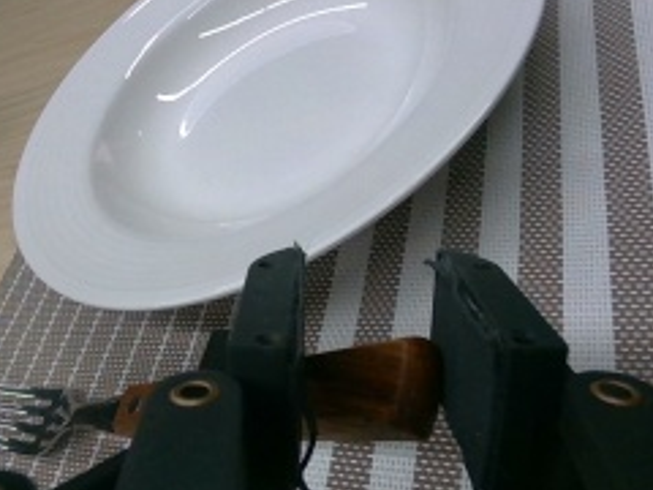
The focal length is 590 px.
Please tell me the depth of the striped placemat at pixel [613, 205] as seen from the camera.
16.1 centimeters
How much greater is the camera distance to the white plate at pixel [287, 107] than to the spot at [466, 186]?
5.5 centimeters
Which one is closer up, the spot at [39, 77] or the spot at [621, 357]?
the spot at [621, 357]
Report the depth value at the spot at [559, 28].
20.9 centimeters
Find the depth of the spot at [439, 379].
9.2 centimeters
